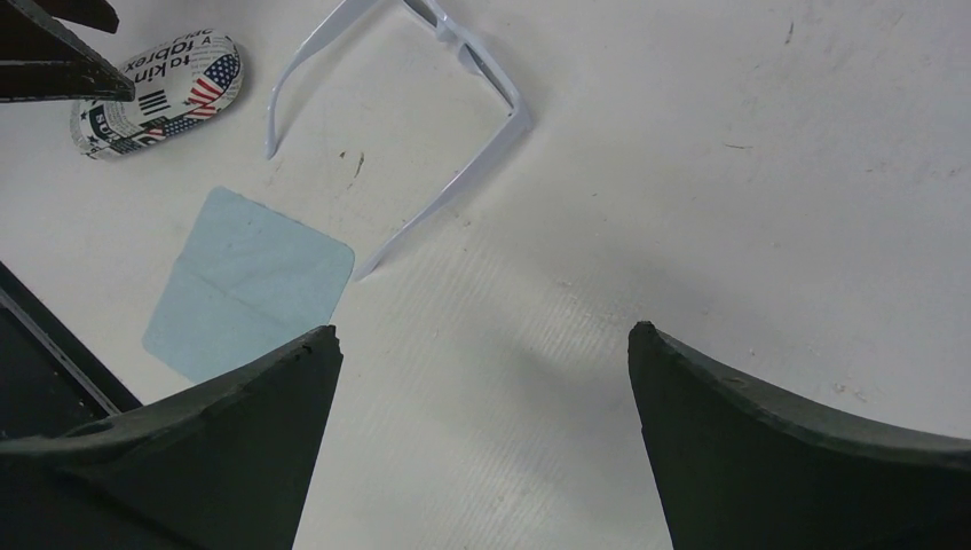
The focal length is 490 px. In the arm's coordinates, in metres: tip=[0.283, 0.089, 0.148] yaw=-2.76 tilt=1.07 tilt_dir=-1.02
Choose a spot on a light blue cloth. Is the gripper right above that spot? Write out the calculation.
Light blue cloth: pixel (261, 272)
Where the gripper would land: (546, 345)
Offset right in the image ≈ -0.197 m
Offset up in the image ≈ 0.051 m
Image right, in the arm's axes = (cos(yaw), sin(yaw)) = (cos(-2.76), sin(-2.76)) = (-0.928, -0.372)
Image up, in the arm's axes = (-sin(yaw), cos(yaw)) = (0.372, -0.928)
Move = offset right × image right + offset up × image up = -0.197 × (-0.928, -0.372) + 0.051 × (0.372, -0.928) = (0.202, 0.026) m
New position = tip + move = (0.283, 0.089) + (0.202, 0.026) = (0.485, 0.115) m
Distance to move = √(0.202² + 0.026²) = 0.204 m
Lined up (within 0.02 m)? 0.204 ≥ 0.02, so no
